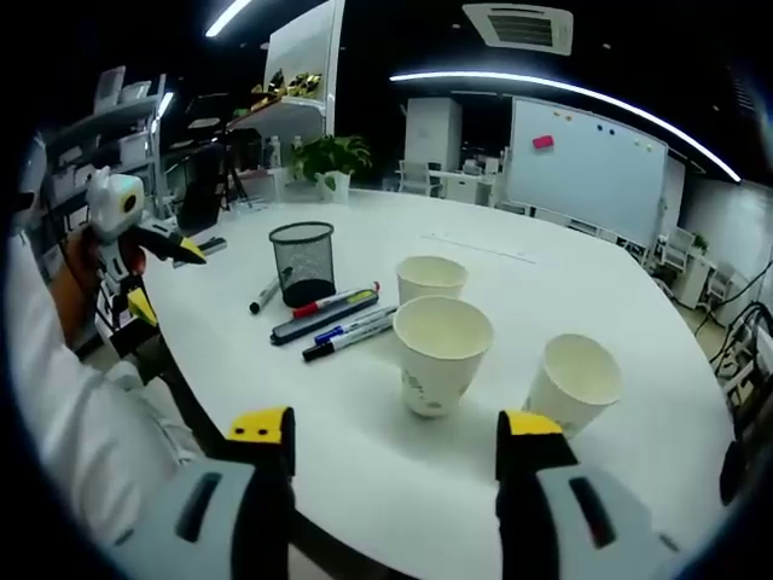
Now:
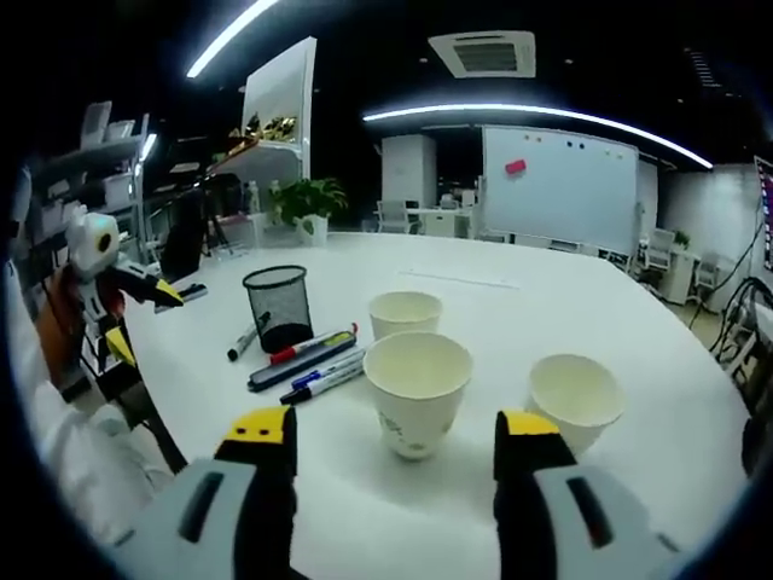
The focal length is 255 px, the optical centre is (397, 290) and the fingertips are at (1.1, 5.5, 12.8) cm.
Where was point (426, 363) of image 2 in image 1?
[450, 326]
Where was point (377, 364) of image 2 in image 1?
[406, 324]
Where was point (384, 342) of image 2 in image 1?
[412, 304]
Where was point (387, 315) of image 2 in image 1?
[414, 278]
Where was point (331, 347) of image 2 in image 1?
[354, 304]
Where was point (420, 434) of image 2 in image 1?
[439, 393]
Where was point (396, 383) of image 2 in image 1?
[422, 343]
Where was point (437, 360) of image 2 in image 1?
[461, 325]
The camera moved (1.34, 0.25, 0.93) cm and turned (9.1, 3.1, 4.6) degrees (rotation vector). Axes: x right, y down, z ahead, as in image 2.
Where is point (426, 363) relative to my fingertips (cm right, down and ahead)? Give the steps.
Same point in image 1: (450, 326)
Lens distortion: small
With the camera's turn undone = (450, 326) rotated by (-9.1, -3.1, -4.6) degrees = (442, 364)
Parallax in x = 442 - 426 = 16 px
Pixels from centre = 442 - 397 = 45 px
Depth = (focal length * move right - pixels from centre * move ahead) / parallax = (255 * 1.34 - 45 * 0.93) / 16 = (341.7 - 41.85) / 16 = 299.85 / 16 = 18.7 cm
Right of the camera = (x - centre x) * depth / focal length = (426 - 397) * 18.7 / 255 = 2.1 cm
Down from the camera = (y - centre y) * depth / focal length = (363 - 290) * 18.7 / 255 = 5.4 cm
Offset = (right, down, depth) - fingertips = (2.1, 5.4, 18.7) - (1.1, 5.5, 12.8) = (1.0, -0.1, 5.9) cm
Would the fingertips close on that exact spot? no
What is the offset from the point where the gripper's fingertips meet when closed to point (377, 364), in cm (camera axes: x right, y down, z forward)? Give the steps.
Same point in image 1: (406, 324)
Lens distortion: small
With the camera's turn undone = (406, 324) rotated by (-9.1, -3.1, -4.6) degrees = (397, 366)
Parallax in x = 397 - 377 = 20 px
Pixels from centre = 397 - 397 = 0 px
Depth = (focal length * move right - pixels from centre * move ahead) / parallax = (255 * 1.34 - 0 * 0.93) / 20 = (341.7 - 0) / 20 = 341.7 / 20 = 17.1 cm
Right of the camera = (x - centre x) * depth / focal length = (377 - 397) * 17.1 / 255 = -1.3 cm
Down from the camera = (y - centre y) * depth / focal length = (364 - 290) * 17.1 / 255 = 5.0 cm
Offset = (right, down, depth) - fingertips = (-1.3, 5.0, 17.1) - (1.1, 5.5, 12.8) = (-2.4, -0.5, 4.3) cm
Would the fingertips close on that exact spot? no
